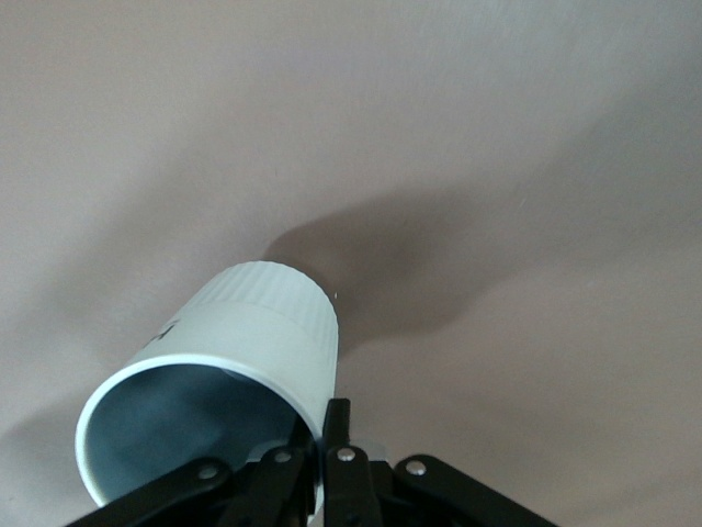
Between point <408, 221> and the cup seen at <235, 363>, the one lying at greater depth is point <408, 221>.
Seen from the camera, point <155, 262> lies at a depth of 26 centimeters.
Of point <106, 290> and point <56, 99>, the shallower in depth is point <56, 99>.
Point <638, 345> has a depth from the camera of 23 centimeters.
